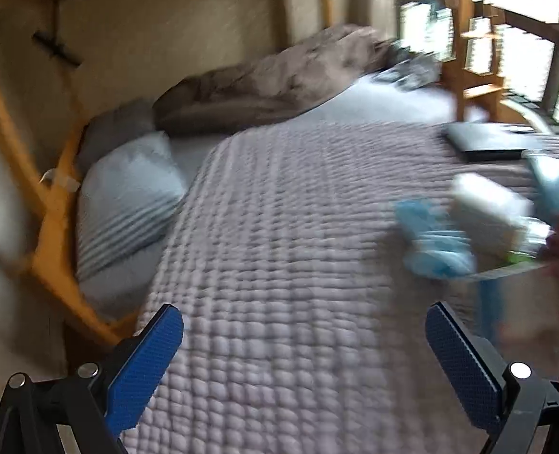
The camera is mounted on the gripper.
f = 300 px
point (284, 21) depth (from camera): 189.2 centimetres
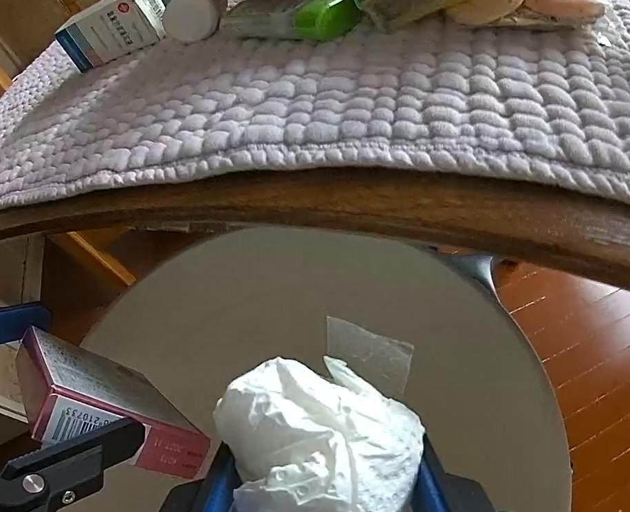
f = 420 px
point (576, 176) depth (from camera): 10.2 centimetres
